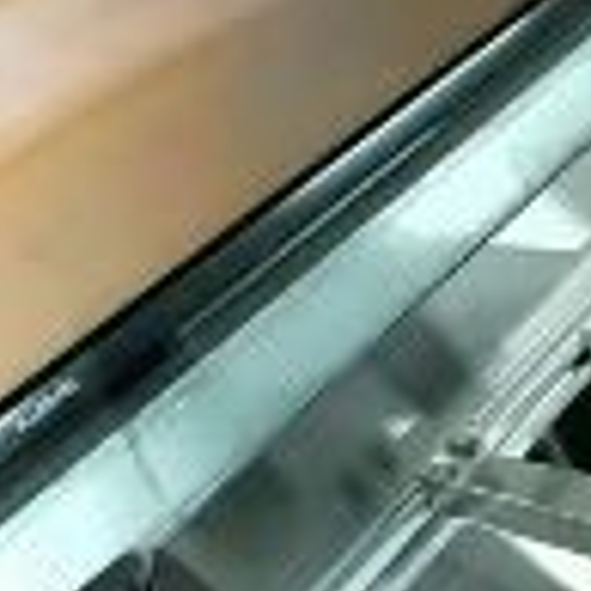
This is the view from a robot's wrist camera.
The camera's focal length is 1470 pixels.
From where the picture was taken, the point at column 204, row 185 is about 55.1 centimeters away.
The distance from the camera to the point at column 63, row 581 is 46.1 centimeters.
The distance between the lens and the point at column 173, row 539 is 49.5 centimeters.
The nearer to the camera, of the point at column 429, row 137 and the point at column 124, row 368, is the point at column 124, row 368.
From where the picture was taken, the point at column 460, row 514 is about 55.2 centimeters away.
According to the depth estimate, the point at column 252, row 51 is 57.6 centimeters from the camera.
